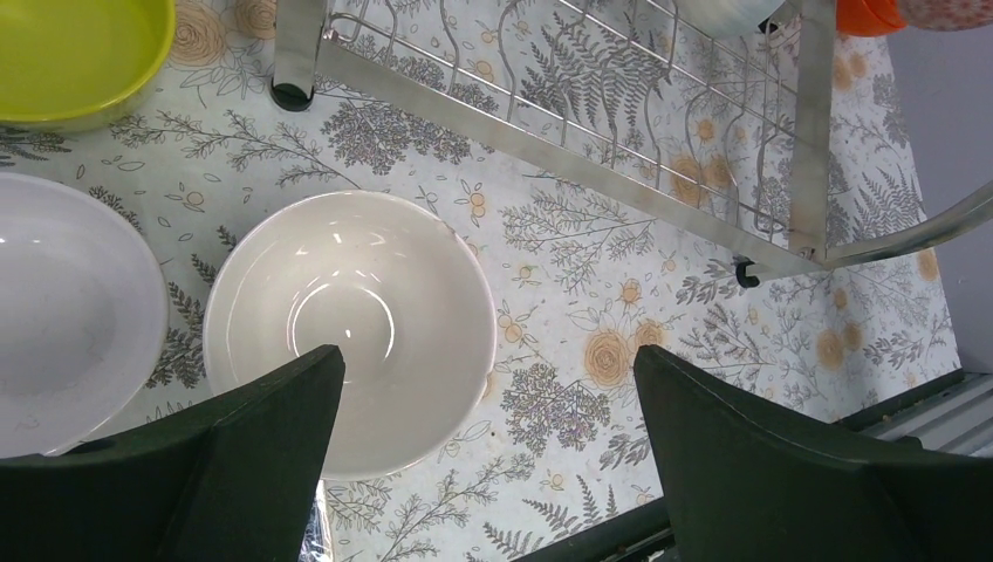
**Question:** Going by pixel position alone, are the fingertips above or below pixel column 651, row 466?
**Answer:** Above

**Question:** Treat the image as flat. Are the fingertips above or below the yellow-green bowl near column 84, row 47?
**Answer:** Below

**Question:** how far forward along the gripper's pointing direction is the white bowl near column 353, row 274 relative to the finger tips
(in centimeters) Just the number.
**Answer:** 9.4

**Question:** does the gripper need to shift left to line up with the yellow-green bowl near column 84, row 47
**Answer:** Yep

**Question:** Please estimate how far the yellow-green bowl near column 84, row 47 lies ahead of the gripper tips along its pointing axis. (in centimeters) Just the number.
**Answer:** 16.4

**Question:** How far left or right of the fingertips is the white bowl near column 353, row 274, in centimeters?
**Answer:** left: 7.5

